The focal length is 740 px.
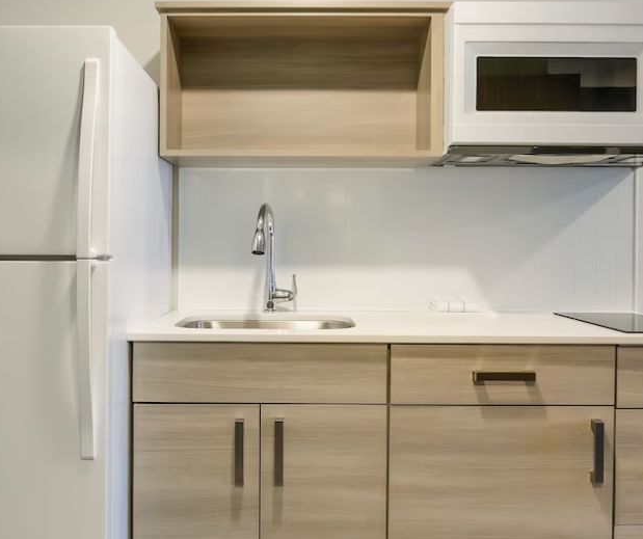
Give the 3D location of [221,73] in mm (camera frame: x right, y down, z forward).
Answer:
(-326, -641, 2469)

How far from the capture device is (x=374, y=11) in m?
2.22

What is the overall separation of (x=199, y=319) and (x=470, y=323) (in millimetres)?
830

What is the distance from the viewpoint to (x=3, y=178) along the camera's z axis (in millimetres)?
1677

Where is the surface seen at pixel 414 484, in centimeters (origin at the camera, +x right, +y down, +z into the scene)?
(24, 55, 185)

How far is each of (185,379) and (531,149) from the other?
119 centimetres

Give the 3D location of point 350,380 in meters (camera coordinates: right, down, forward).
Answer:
(0.07, 0.28, 1.87)

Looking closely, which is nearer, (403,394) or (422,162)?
(403,394)

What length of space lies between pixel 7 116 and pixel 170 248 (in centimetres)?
86

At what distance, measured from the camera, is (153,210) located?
218 cm

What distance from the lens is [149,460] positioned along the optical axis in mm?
1851

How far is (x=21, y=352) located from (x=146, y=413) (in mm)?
349

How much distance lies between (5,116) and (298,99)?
1.03m

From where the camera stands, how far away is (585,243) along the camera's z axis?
8.18ft

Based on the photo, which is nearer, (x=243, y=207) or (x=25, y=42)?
(x=25, y=42)

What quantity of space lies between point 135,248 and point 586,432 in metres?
1.26

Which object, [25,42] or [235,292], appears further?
[235,292]

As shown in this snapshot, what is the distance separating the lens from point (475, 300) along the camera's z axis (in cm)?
249

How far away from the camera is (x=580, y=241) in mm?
2493

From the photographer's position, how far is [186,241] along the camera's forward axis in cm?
249

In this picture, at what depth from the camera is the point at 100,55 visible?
1.68m
